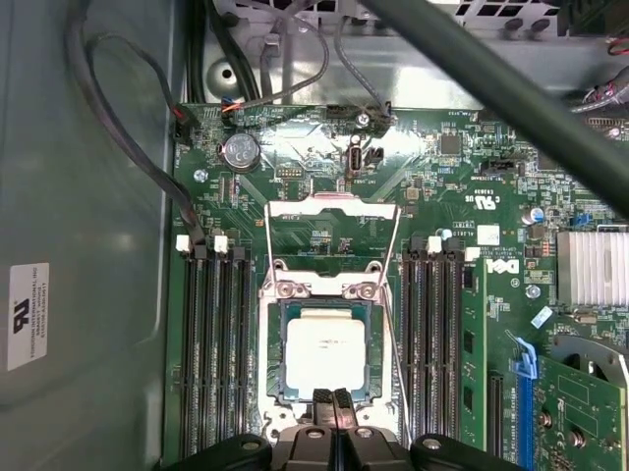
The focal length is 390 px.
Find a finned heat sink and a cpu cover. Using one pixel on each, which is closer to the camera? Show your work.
Finned heat sink: at (594, 266), depth: about 21.6 cm
Cpu cover: at (334, 204), depth: about 17.0 cm
Compare the depths: 17.0 < 21.6
Closer to the camera: cpu cover
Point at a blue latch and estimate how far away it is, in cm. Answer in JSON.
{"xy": [521, 363], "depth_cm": 21.7}
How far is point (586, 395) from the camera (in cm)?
17.1
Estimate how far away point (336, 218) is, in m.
0.23
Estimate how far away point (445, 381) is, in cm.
21.9
